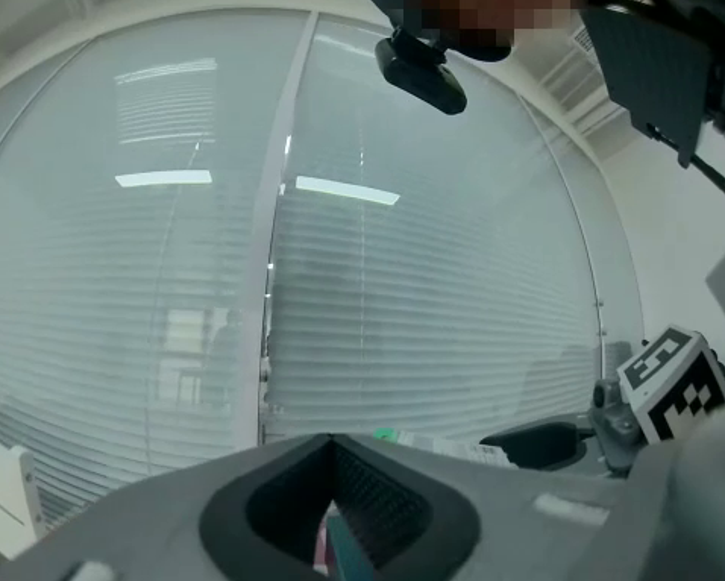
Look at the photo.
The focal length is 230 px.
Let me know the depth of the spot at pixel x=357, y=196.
0.401 metres
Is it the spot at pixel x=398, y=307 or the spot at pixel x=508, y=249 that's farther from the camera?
The spot at pixel x=508, y=249
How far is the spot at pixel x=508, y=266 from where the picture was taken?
0.489 metres
